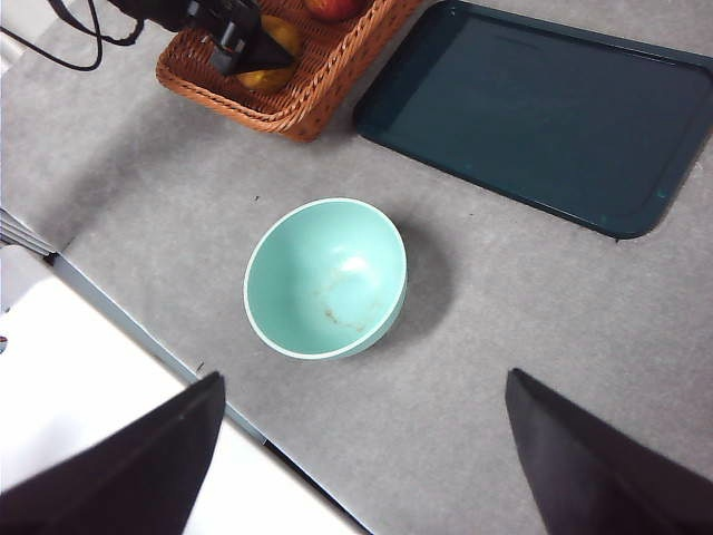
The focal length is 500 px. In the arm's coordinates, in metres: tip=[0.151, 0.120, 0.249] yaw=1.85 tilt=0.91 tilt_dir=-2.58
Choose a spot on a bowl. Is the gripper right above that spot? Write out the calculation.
Bowl: at (325, 279)
Where the gripper would land: (485, 477)
Gap right in the image ≈ -0.111 m
Gap up in the image ≈ 0.149 m
Image right, in the arm's axes = (cos(yaw), sin(yaw)) = (cos(1.85), sin(1.85)) = (-0.276, 0.961)
Image up, in the arm's axes = (-sin(yaw), cos(yaw)) = (-0.961, -0.276)
Move = gap right × image right + gap up × image up = -0.111 × (-0.276, 0.961) + 0.149 × (-0.961, -0.276) = (-0.113, -0.148) m
New position = tip + move = (0.151, 0.120) + (-0.113, -0.148) = (0.038, -0.028) m
Length of the move = √((-0.113)² + (-0.148)²) = 0.186 m
Lined up (within 0.02 m)? 0.186 ≥ 0.02, so no
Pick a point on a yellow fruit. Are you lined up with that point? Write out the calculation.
Yellow fruit: at (273, 76)
Where the gripper would land: (485, 477)
Gap right in the image ≈ -0.156 m
Gap up in the image ≈ 0.348 m
Image right, in the arm's axes = (cos(yaw), sin(yaw)) = (cos(1.85), sin(1.85)) = (-0.276, 0.961)
Image up, in the arm's axes = (-sin(yaw), cos(yaw)) = (-0.961, -0.276)
Move = gap right × image right + gap up × image up = -0.156 × (-0.276, 0.961) + 0.348 × (-0.961, -0.276) = (-0.291, -0.246) m
New position = tip + move = (0.151, 0.120) + (-0.291, -0.246) = (-0.140, -0.126) m
Length of the move = √((-0.291)² + (-0.246)²) = 0.381 m
Lined up (within 0.02 m)? 0.381 ≥ 0.02, so no
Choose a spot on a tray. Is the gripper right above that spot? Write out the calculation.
Tray: at (535, 113)
Where the gripper would land: (485, 477)
Gap right in the image ≈ 0.068 m
Gap up in the image ≈ 0.269 m
Image right, in the arm's axes = (cos(yaw), sin(yaw)) = (cos(1.85), sin(1.85)) = (-0.276, 0.961)
Image up, in the arm's axes = (-sin(yaw), cos(yaw)) = (-0.961, -0.276)
Move = gap right × image right + gap up × image up = 0.068 × (-0.276, 0.961) + 0.269 × (-0.961, -0.276) = (-0.277, -0.009) m
New position = tip + move = (0.151, 0.120) + (-0.277, -0.009) = (-0.126, 0.111) m
Length of the move = √((-0.277)² + (-0.009)²) = 0.277 m
Lined up (within 0.02 m)? 0.277 ≥ 0.02, so no
